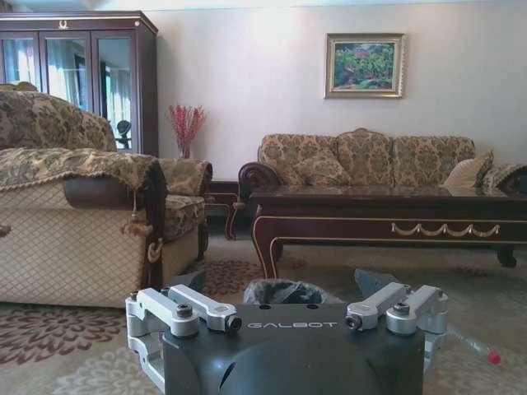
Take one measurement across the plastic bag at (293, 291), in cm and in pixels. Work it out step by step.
Actual size ≈ 23.3 cm
Edges: (244, 292), (323, 291)
Size in pixels = √((323 − 244)² + (292 − 291)²) = 79 px
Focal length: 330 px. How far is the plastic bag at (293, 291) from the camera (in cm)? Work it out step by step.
Depth = focal length × actual size / size in pixels = 330 × 23.3 / 79 = 97.3 cm
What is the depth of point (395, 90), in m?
3.267
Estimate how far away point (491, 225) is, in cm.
136.0
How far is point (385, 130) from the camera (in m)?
3.320
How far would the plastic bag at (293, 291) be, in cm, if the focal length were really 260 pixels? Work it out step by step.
Depth = focal length × actual size / size in pixels = 260 × 23.3 / 79 = 76.7 cm
